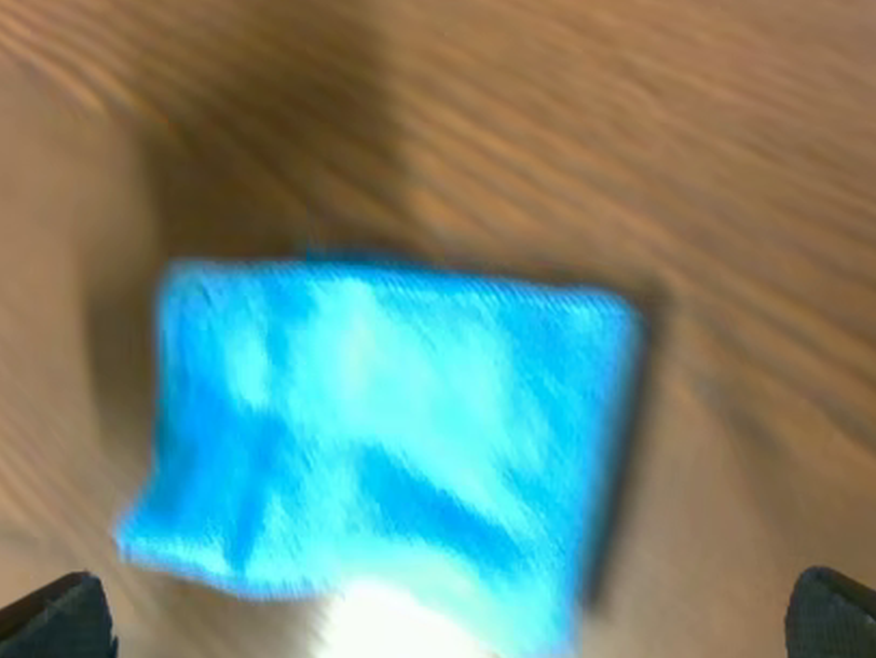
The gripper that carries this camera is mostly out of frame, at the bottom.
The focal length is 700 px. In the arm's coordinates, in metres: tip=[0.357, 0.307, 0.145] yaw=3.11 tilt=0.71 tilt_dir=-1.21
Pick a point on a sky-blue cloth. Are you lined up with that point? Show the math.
Sky-blue cloth: at (393, 404)
Spot straight below the gripper: (571, 573)
Offset right in the image ≈ -0.054 m
Offset up in the image ≈ 0.052 m
Image right, in the arm's axes = (cos(yaw), sin(yaw)) = (cos(3.11), sin(3.11)) = (-1.000, 0.032)
Image up, in the arm's axes = (-sin(yaw), cos(yaw)) = (-0.032, -1.000)
Move = offset right * image right + offset up * image up = -0.054 * (-1.000, 0.032) + 0.052 * (-0.032, -1.000) = (0.052, -0.054) m
Goal = tip + move = (0.357, 0.307) + (0.052, -0.054) = (0.409, 0.253) m
Distance to move = sqrt(0.052^2 + (-0.054)^2) = 0.075 m
Lined up (within 0.02 m)? 0.075 >= 0.02, so no
